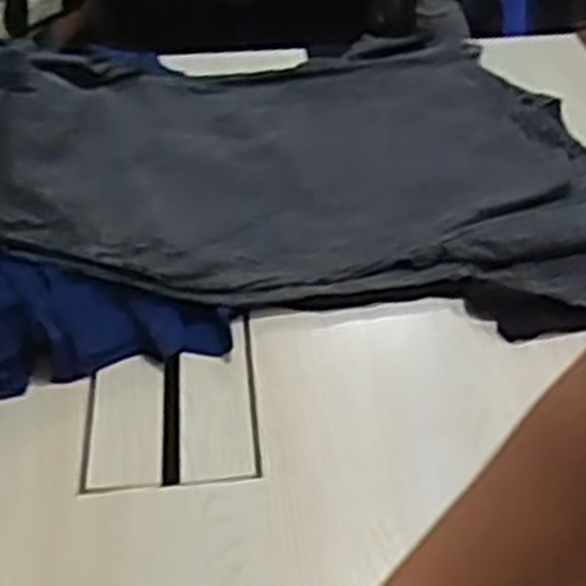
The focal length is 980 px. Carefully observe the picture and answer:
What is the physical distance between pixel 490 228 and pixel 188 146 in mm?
384

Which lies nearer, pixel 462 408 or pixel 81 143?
pixel 462 408

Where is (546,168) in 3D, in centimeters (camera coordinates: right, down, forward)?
(29.0, -14.2, 112.1)

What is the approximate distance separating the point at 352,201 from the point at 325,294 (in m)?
0.164

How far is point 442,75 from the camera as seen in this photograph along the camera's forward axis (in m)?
1.328

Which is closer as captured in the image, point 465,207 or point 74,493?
point 74,493

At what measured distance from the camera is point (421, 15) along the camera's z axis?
2243 millimetres

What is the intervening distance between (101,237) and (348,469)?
0.336 meters

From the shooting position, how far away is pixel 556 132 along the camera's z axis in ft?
3.894

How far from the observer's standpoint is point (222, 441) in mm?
825

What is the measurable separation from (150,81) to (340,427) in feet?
2.177

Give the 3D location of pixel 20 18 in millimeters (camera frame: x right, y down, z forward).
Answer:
(-698, -700, 2613)

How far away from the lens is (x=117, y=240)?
3.125 ft

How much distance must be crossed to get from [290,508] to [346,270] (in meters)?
0.301

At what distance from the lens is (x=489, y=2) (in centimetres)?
243.2

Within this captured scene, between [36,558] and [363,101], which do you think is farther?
[363,101]

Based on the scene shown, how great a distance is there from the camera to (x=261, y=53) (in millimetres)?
1397

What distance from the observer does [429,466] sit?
79.5 centimetres

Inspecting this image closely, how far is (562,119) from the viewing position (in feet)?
3.960

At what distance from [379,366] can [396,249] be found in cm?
15.8

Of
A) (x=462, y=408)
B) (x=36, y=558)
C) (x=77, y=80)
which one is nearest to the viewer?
(x=36, y=558)

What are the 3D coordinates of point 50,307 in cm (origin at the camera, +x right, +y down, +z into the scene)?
(-21.5, 1.4, 87.8)

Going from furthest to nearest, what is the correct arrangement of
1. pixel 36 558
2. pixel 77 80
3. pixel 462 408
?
1. pixel 77 80
2. pixel 462 408
3. pixel 36 558
